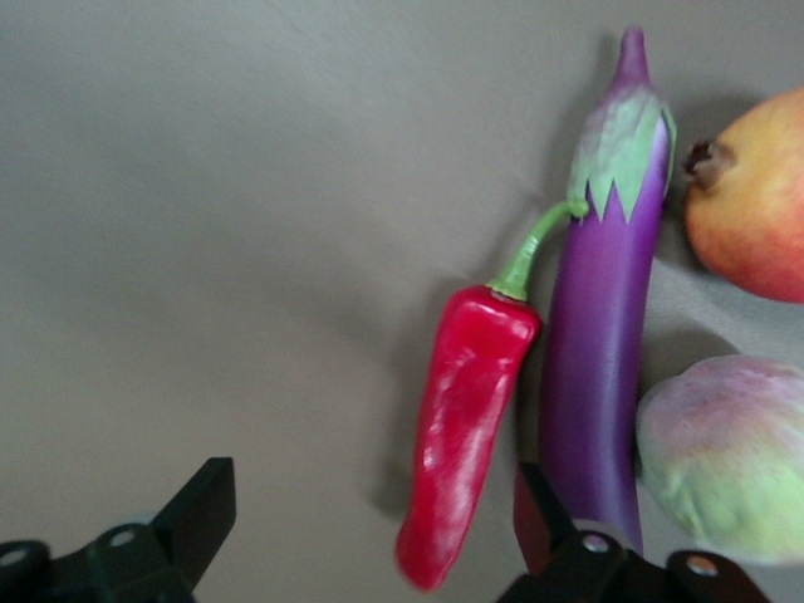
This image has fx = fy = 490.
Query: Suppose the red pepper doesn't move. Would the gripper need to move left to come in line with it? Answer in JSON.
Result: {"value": false}
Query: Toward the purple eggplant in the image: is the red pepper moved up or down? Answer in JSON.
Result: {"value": "up"}
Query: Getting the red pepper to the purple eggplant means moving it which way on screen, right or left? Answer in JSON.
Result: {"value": "right"}
